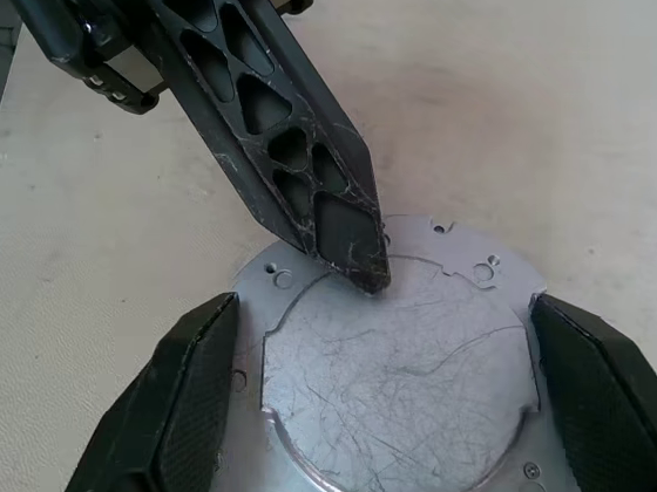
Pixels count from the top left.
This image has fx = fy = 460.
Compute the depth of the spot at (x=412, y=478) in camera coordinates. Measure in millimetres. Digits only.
85

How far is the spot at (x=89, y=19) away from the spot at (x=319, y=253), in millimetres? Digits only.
65

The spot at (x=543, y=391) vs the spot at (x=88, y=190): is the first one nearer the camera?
Yes.

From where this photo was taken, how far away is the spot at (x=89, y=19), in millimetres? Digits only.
90

